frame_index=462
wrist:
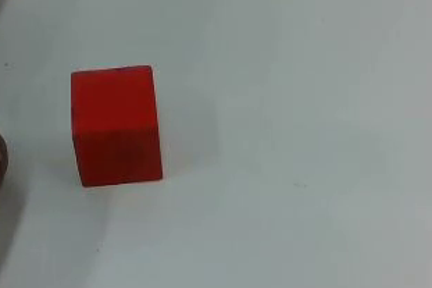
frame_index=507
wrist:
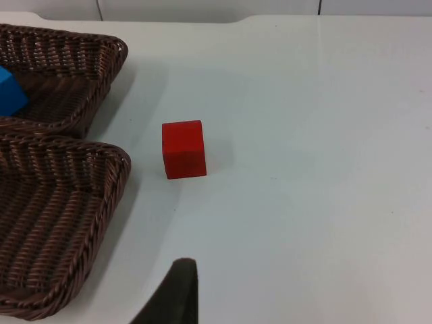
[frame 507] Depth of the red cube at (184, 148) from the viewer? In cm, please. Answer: Around 46.4 centimetres
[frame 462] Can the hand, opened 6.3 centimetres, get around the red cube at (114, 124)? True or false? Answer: True
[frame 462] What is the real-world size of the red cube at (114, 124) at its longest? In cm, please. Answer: Around 6.7 centimetres
